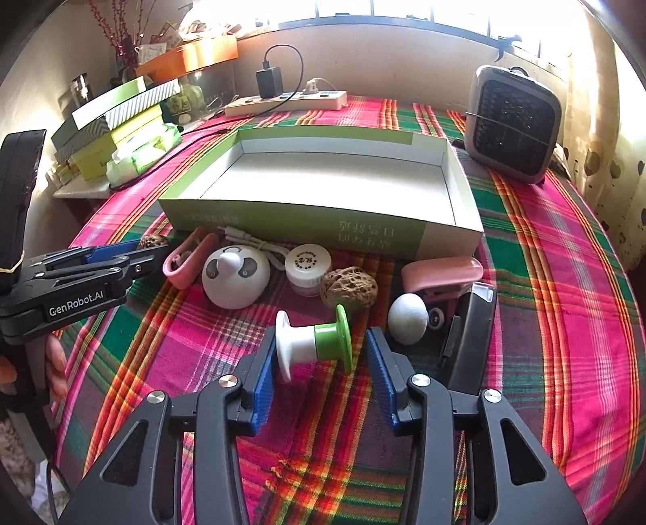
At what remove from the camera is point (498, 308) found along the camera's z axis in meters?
0.129

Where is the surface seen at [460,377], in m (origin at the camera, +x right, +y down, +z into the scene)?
(0.060, 0.046, 0.088)

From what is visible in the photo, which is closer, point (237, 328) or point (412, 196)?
point (237, 328)

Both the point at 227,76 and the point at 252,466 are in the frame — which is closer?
the point at 252,466

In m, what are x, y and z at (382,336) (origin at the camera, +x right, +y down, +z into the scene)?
(0.027, 0.029, 0.106)

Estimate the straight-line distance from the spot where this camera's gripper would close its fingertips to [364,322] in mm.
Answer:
25

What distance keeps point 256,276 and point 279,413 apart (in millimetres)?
77

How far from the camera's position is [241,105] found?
41.6 cm

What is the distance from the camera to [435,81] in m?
0.410

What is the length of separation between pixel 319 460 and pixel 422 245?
0.131 meters

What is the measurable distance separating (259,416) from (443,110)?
591mm

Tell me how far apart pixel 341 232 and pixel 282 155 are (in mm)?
164

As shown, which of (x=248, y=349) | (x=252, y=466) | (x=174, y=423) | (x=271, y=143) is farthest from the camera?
(x=271, y=143)

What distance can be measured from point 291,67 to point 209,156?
0.490 metres

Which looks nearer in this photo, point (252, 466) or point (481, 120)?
point (252, 466)

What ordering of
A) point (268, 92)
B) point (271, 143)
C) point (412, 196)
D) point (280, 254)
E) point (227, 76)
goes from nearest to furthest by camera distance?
point (280, 254)
point (412, 196)
point (271, 143)
point (268, 92)
point (227, 76)

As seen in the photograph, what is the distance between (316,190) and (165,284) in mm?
148

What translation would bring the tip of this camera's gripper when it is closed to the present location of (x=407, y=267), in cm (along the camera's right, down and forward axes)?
(4.7, -3.9, 0.5)

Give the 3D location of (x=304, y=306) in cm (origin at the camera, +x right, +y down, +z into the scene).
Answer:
(-1.0, 2.1, 14.4)

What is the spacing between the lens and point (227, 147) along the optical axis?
24.5 cm

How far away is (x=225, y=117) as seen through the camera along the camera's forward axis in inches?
17.58

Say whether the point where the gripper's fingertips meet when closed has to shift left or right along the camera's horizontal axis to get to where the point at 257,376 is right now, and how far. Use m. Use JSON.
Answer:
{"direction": "left", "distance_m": 0.023}

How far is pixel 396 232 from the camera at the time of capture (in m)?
0.140

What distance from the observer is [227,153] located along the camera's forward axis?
0.248 metres

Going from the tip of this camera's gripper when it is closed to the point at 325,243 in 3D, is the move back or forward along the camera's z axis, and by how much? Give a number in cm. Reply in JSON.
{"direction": "forward", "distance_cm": 3.4}

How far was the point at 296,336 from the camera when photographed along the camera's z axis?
0.336ft

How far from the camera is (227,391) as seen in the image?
69 mm
